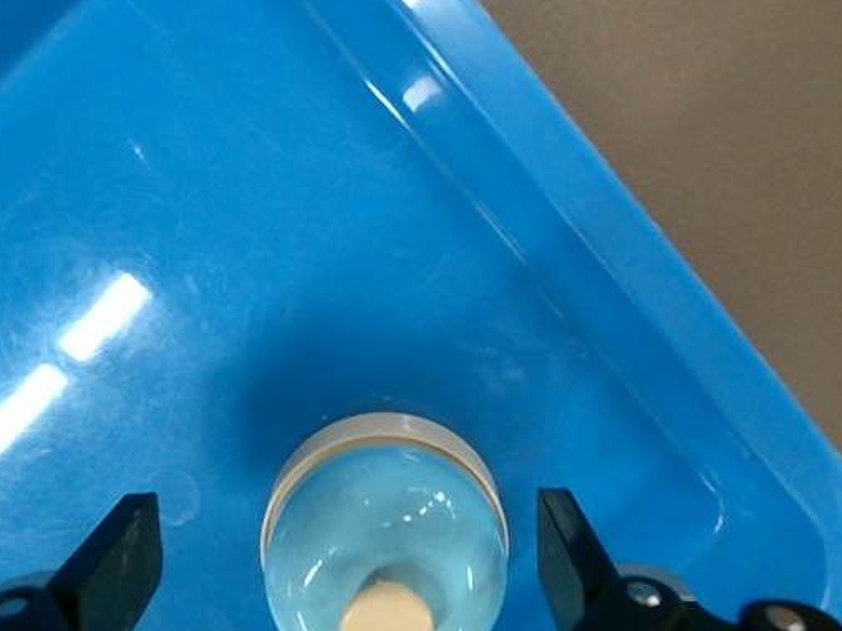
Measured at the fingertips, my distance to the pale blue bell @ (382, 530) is 0.021 meters.
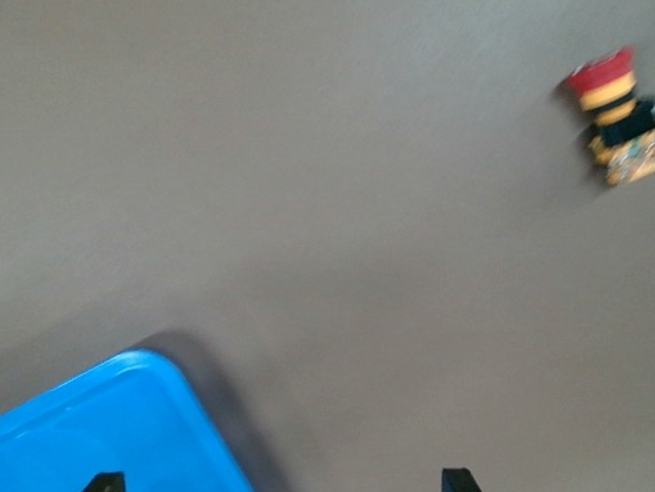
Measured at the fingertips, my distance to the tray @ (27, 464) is 0.381 meters.
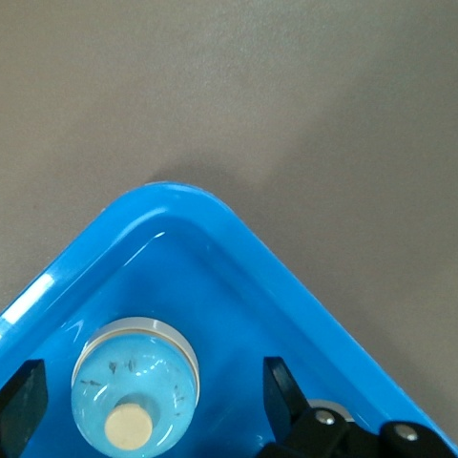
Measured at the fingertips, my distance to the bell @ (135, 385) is 0.012 meters.
